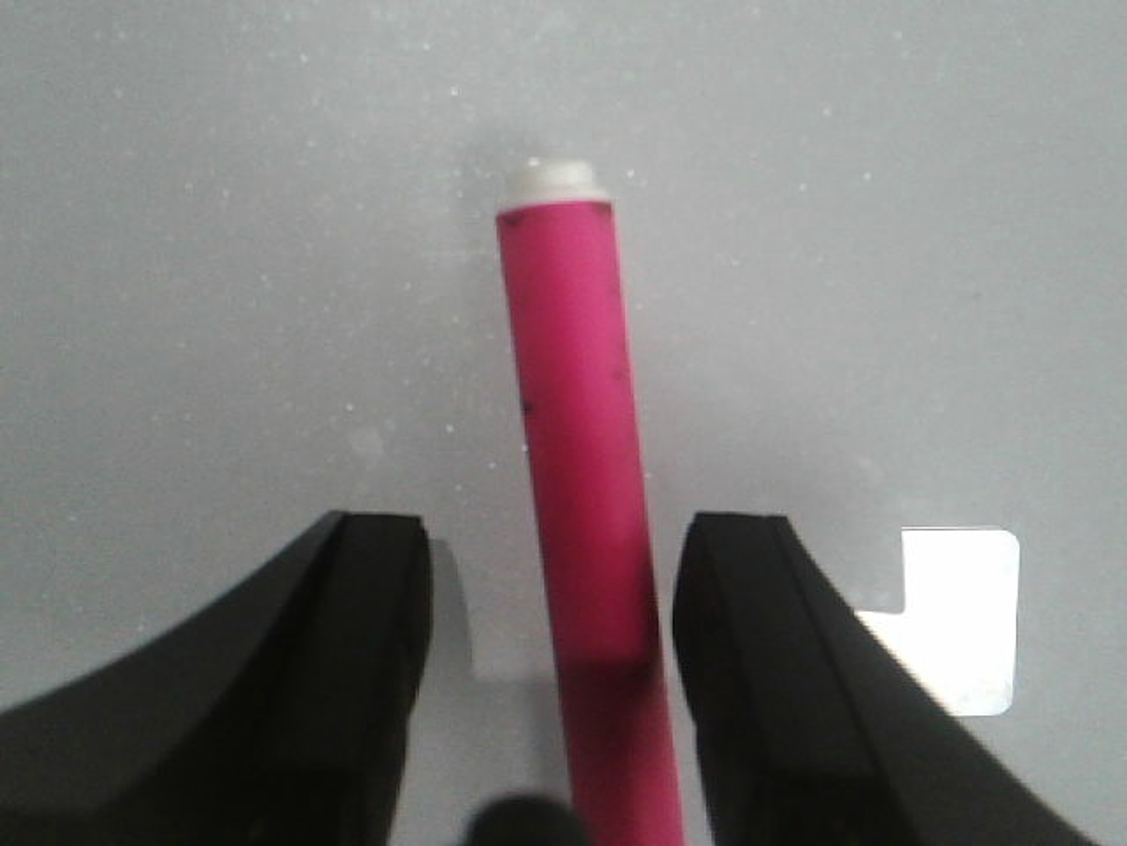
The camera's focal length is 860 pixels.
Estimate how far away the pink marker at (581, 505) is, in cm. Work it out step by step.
True size ≈ 1.3 cm
Endpoints: (538, 511), (643, 498)
Size in pixels = sqrt((643 - 538)^2 + (511 - 498)^2) = 106 px
Distance = focal length * true size / size in pixels = 860 * 1.3 / 106 = 10.5 cm
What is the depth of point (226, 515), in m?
0.123
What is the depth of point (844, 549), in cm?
12.4
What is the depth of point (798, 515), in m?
0.123
